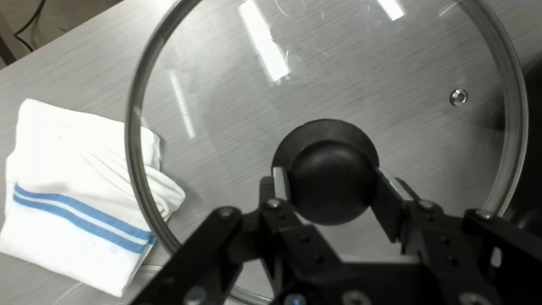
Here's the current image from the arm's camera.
Point (272, 276) — depth?
=> 118 millimetres
Point (234, 112) — depth?
=> 331 millimetres
Point (230, 87) — depth?
=> 326 millimetres
Point (419, 129) — depth?
=> 340 millimetres
Point (214, 47) — depth?
=> 318 millimetres
